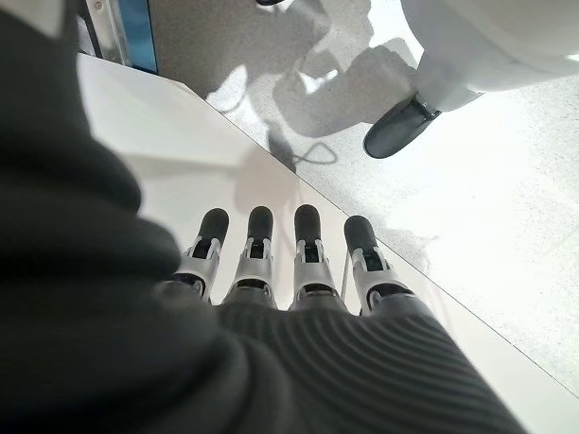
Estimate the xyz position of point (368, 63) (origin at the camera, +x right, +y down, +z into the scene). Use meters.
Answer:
(0.139, -0.273, 0.526)

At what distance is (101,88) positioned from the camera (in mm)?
280

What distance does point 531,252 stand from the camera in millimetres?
544

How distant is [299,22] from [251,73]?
12.4 centimetres

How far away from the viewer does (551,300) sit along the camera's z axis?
1.818 feet

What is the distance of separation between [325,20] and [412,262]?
0.48 metres

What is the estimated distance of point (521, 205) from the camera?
529 mm

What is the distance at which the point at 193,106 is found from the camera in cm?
44.5

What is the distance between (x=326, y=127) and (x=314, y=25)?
0.18 meters

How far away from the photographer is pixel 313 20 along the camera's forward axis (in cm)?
52.8

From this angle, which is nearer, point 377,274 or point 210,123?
point 377,274

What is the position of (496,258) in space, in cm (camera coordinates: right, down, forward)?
(37.7, 7.7, 55.8)

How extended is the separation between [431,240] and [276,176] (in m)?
0.34

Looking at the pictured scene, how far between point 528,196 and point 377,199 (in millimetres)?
241

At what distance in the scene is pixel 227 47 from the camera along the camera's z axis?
1.874ft

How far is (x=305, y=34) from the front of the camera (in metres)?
0.54

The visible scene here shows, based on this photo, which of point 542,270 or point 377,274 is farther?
point 542,270

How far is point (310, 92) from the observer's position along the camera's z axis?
1.831 ft

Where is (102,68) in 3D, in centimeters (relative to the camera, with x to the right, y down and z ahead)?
(-22.8, -18.2, 32.8)

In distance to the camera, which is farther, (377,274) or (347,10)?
(347,10)

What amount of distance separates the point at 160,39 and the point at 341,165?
0.48 meters
